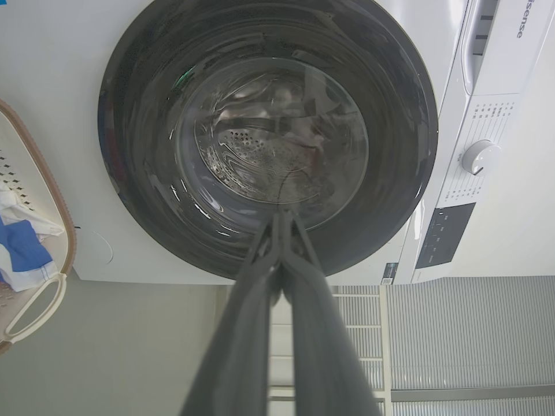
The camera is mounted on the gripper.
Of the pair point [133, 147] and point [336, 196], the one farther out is point [336, 196].
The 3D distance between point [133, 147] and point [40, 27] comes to 0.19 m.
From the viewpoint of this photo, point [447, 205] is 0.50 m away.
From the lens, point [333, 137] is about 0.45 m away.
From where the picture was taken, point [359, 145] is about 0.44 m away.
